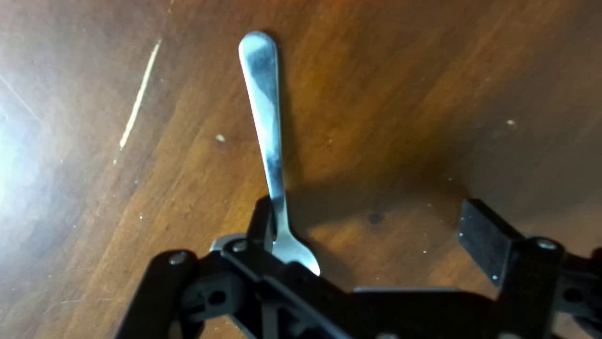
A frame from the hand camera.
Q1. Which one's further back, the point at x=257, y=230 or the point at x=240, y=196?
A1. the point at x=240, y=196

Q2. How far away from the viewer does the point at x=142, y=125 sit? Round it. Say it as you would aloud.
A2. fourteen centimetres

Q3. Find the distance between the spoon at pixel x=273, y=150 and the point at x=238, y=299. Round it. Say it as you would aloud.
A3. six centimetres

